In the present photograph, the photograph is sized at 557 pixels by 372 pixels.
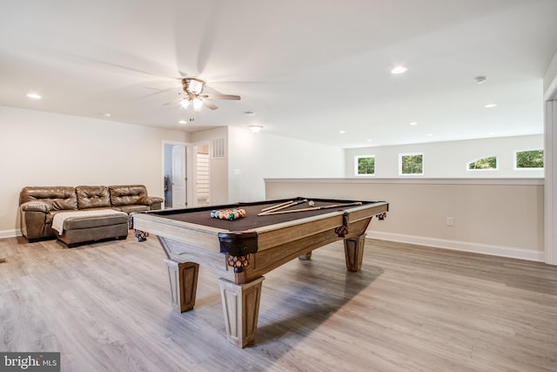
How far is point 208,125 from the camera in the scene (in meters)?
6.43

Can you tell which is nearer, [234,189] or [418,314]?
[418,314]

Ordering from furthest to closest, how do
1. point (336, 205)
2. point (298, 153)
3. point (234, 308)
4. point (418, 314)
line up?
point (298, 153), point (336, 205), point (418, 314), point (234, 308)

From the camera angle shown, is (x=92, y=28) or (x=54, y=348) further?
(x=92, y=28)

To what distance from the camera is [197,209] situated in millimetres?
2660

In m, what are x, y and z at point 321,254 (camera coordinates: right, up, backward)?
(0.61, -0.97, -3.81)

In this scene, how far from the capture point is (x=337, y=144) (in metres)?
9.82

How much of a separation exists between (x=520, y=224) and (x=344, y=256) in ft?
7.74

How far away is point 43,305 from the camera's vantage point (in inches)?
89.8

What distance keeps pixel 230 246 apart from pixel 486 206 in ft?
13.1

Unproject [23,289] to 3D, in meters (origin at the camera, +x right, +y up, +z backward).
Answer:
(-2.44, -0.99, -2.59)

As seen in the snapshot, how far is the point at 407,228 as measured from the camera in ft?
14.6

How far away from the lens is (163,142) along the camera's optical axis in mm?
6871

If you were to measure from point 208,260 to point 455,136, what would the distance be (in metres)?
8.49

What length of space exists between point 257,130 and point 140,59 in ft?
12.2

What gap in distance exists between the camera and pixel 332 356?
1631mm

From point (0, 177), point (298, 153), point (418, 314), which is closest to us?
point (418, 314)

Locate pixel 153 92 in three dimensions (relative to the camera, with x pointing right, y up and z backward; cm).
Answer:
(-181, 135, -392)

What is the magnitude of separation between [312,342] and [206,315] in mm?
863

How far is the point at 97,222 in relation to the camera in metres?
4.40

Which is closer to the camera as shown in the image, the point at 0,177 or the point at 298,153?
the point at 0,177

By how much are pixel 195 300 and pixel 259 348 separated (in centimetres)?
84

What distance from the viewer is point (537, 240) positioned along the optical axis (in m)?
3.49
